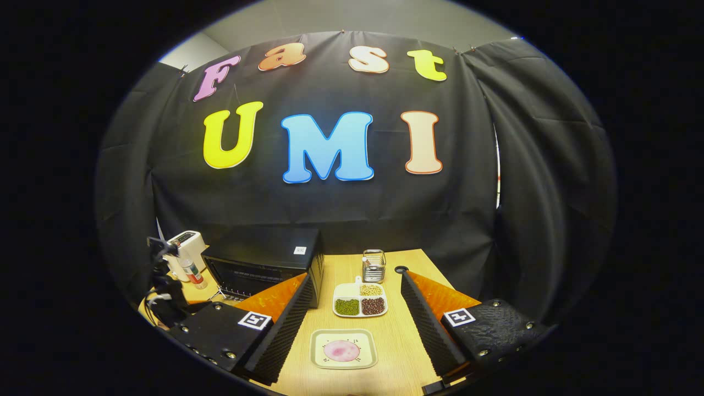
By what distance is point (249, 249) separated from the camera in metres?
0.41

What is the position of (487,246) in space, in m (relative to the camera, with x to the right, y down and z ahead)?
(0.693, 0.261, 0.683)

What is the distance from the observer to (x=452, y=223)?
711mm

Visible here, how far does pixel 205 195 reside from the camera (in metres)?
0.58

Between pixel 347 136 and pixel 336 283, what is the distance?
587 millimetres

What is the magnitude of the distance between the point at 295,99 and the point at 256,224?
593 mm

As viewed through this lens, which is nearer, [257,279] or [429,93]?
[257,279]

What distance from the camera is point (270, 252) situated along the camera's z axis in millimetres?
410

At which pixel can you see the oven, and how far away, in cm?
(264, 259), 37.4 cm

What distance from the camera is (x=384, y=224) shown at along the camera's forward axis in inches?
27.30

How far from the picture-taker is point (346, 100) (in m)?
0.57

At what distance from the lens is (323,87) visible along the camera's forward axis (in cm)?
55.2

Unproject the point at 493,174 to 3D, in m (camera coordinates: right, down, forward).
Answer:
(0.680, -0.154, 0.644)

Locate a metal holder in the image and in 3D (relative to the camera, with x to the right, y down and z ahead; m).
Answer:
(373, 265), at (0.066, 0.233, 0.528)

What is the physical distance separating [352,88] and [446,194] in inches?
25.33

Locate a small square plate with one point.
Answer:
[319,360]

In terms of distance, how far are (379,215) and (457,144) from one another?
49.7cm

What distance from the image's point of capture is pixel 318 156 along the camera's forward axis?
609 millimetres
